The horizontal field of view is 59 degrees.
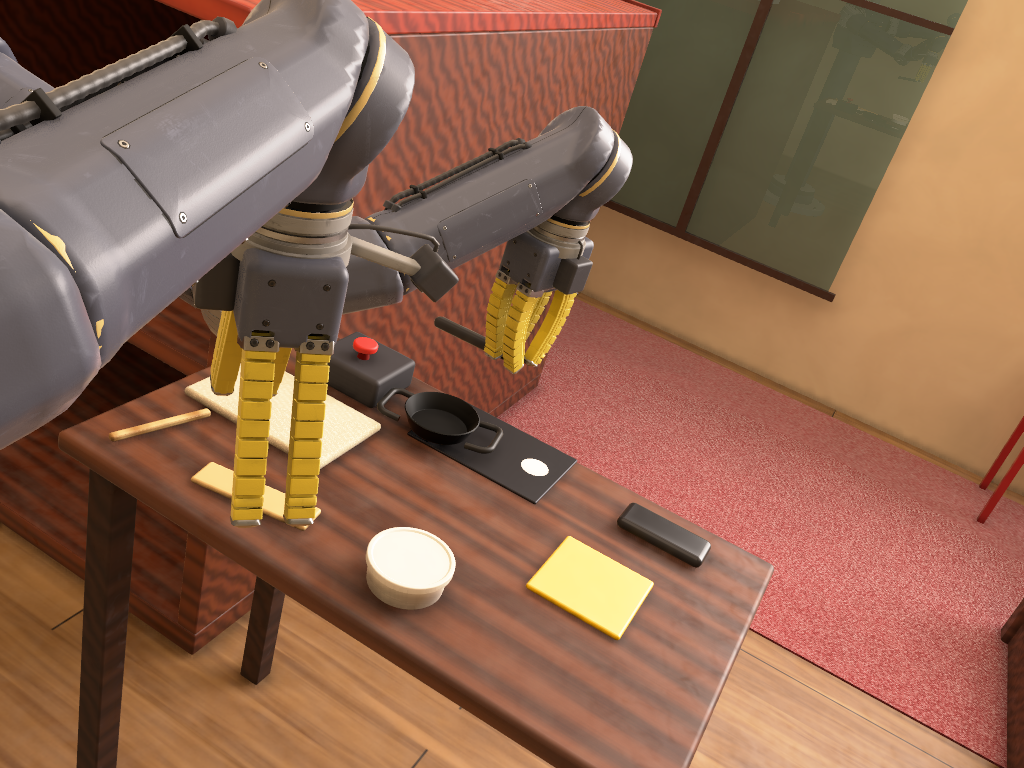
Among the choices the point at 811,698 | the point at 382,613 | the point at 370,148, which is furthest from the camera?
the point at 811,698

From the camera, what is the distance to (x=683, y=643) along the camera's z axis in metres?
1.11

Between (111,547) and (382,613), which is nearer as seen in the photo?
(382,613)

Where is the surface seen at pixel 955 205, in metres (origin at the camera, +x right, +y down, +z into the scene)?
(1.604, -0.646, 3.290)

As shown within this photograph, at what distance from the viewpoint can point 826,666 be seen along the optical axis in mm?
2358

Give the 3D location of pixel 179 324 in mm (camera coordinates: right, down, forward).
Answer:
(-636, -114, 1739)

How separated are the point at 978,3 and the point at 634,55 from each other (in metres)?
1.34

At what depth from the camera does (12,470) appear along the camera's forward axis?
2114 mm

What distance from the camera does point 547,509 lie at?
1270mm

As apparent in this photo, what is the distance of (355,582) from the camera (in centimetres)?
105.2

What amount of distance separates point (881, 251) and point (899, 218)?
13.8cm

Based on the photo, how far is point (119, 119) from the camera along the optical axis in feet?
1.05

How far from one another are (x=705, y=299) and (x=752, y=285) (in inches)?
8.19

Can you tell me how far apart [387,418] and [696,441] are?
2.02 m

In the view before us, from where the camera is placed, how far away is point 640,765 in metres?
0.94

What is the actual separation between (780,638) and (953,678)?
49.8cm

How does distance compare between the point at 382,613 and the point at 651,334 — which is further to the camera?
the point at 651,334

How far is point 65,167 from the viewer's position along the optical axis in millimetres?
287

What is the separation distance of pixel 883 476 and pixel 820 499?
16.38 inches

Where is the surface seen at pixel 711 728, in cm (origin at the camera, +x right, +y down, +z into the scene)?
(45.7, 78.9, 208.3)

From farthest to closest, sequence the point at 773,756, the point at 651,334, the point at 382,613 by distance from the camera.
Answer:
the point at 651,334 → the point at 773,756 → the point at 382,613

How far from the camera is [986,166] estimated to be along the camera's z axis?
3.20 m

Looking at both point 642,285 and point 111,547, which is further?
point 642,285
